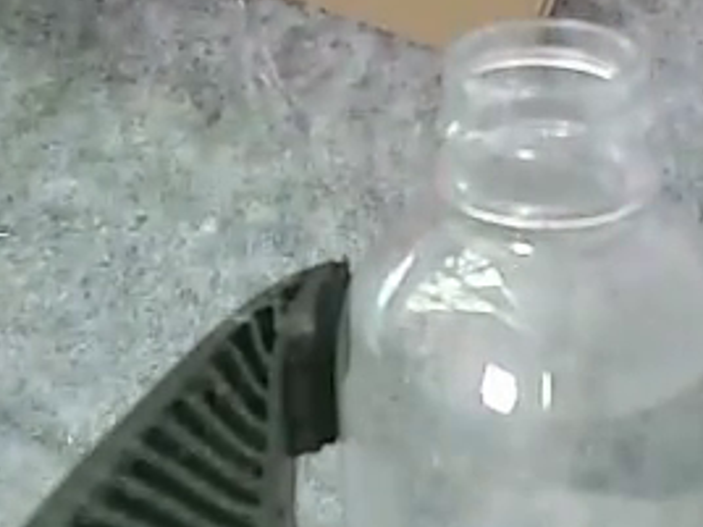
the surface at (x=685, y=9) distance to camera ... 26 centimetres.
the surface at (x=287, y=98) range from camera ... 25 centimetres.
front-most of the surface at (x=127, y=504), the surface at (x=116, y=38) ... The surface at (x=127, y=504).
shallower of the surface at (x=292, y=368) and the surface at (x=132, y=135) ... The surface at (x=292, y=368).
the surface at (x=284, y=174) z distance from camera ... 25 centimetres.
